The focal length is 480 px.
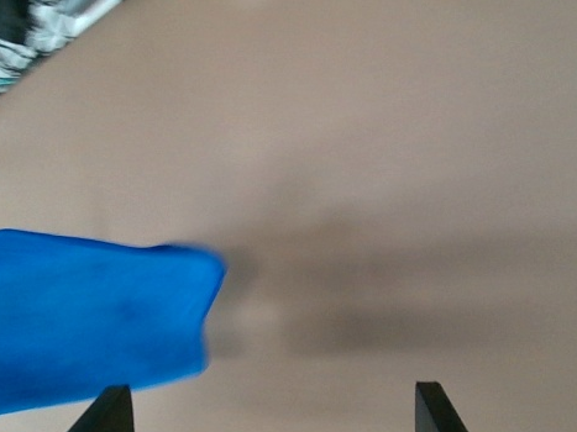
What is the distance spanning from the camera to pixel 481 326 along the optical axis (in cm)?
40.7

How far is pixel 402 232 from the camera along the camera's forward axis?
17.62 inches

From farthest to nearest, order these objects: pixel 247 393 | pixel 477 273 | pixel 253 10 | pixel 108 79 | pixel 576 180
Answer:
pixel 108 79
pixel 247 393
pixel 253 10
pixel 477 273
pixel 576 180

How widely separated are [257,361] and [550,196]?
0.376 m

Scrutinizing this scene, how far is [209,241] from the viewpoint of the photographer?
618 mm

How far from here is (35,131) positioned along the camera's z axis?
902mm

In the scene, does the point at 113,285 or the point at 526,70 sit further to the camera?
the point at 113,285

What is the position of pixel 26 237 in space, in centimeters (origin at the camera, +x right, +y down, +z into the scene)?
(-22.9, 1.9, 42.4)

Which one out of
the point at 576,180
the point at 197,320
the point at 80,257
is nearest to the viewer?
the point at 576,180

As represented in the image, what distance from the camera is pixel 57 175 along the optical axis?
2.820 ft

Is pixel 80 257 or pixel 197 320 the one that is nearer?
pixel 80 257

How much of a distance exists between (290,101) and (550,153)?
0.266 m

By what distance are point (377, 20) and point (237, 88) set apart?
19.0 centimetres

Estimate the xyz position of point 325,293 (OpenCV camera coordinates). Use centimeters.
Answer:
(4.0, 8.2, 51.0)

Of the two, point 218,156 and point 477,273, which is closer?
point 477,273

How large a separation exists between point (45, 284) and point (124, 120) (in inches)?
14.38

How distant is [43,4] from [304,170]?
58.7cm

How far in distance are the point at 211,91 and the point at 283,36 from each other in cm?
12.5

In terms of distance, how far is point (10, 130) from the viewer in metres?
0.970

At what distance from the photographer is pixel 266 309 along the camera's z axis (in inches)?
22.25

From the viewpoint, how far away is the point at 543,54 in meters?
0.361

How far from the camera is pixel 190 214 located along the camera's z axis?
63.8cm

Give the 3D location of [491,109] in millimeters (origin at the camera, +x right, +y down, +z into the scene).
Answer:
(168, -88, 388)
